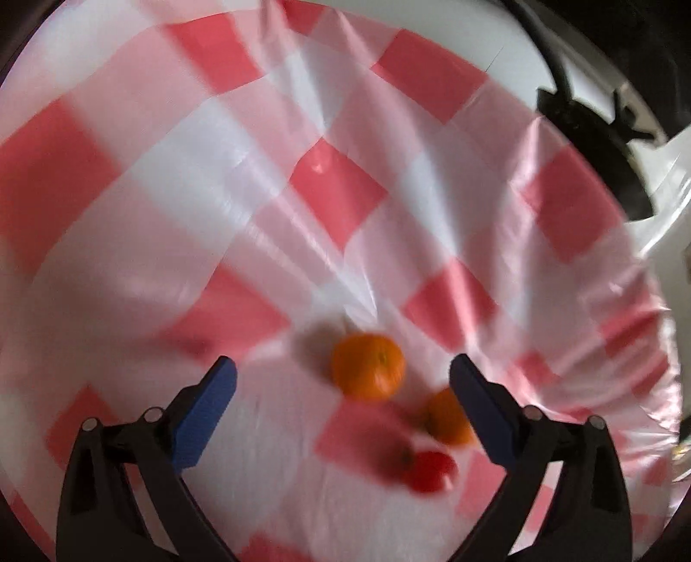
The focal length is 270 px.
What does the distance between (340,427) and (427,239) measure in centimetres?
12.5

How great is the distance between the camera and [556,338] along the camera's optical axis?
5.92 inches

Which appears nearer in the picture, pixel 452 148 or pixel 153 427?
pixel 153 427

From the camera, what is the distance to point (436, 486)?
11.1 centimetres

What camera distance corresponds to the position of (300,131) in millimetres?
142

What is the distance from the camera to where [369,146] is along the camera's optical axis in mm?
144

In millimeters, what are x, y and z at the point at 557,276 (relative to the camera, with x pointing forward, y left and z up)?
(129, -134, 5)

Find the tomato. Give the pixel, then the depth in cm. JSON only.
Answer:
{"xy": [430, 471], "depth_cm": 11.5}

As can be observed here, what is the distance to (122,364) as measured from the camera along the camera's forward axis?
96 mm

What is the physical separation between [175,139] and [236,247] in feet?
0.192

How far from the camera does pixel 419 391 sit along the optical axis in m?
0.173

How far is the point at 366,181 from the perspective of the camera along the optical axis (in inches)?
6.09

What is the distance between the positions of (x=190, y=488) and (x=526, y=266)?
22.6 centimetres

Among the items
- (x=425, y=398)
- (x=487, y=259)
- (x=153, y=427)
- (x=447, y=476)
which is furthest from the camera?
(x=425, y=398)

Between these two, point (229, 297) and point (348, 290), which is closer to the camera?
point (229, 297)

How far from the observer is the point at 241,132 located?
107mm

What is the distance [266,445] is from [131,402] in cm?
7.6

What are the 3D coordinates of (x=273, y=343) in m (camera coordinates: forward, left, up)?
(0.148, 0.042, -0.034)
